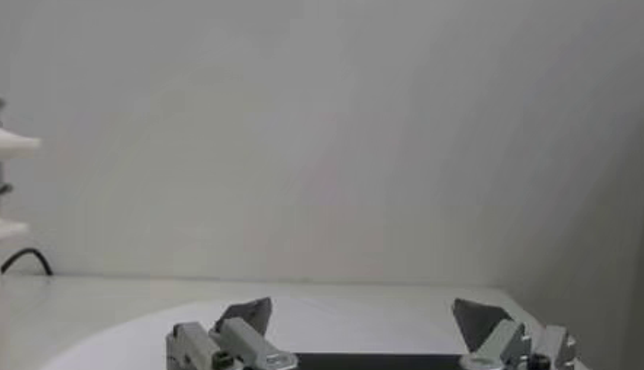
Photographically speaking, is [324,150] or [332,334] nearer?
[332,334]

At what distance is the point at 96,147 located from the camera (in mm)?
655

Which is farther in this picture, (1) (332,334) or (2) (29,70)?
(2) (29,70)

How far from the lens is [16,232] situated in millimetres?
334

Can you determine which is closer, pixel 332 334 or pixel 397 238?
pixel 332 334

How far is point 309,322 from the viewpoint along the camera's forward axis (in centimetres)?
49.4

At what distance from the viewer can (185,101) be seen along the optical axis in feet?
2.11

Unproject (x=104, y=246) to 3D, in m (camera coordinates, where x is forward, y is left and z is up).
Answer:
(0.667, 0.300, -0.086)

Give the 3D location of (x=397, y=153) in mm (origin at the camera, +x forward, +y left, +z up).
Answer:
(639, -101, 42)

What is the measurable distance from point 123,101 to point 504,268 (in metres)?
0.57

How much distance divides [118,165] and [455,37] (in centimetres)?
48.0

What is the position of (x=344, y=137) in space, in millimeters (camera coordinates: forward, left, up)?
(639, -31, 63)

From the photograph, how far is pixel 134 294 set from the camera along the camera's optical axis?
1.948 ft

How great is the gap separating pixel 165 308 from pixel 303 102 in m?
0.31

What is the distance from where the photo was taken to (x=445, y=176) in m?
0.64

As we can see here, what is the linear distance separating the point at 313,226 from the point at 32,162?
15.42 inches

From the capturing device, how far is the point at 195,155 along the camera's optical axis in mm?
650

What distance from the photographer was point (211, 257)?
661 mm

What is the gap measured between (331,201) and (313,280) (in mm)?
112

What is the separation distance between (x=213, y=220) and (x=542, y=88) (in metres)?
0.48

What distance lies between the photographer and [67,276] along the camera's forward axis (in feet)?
2.20
